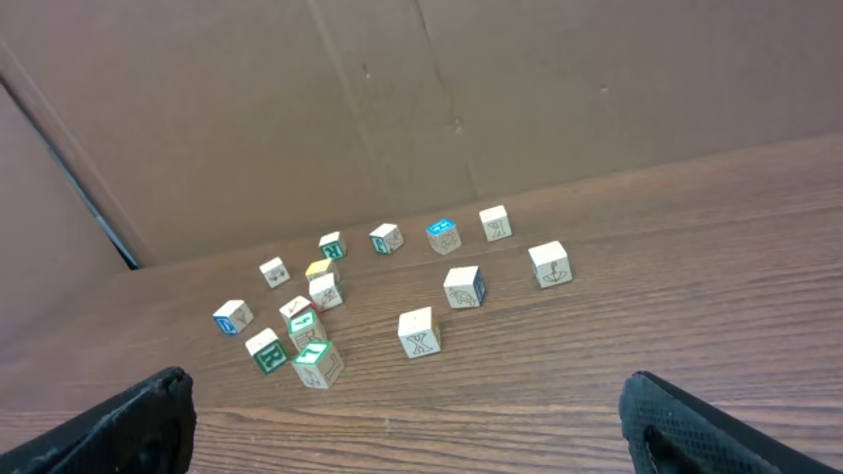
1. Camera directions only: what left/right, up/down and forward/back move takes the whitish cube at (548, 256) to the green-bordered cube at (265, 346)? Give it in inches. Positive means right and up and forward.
-10.7, -3.6, 1.4
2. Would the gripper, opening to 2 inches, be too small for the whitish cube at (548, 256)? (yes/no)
No
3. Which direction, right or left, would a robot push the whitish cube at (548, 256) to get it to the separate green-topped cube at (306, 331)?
left
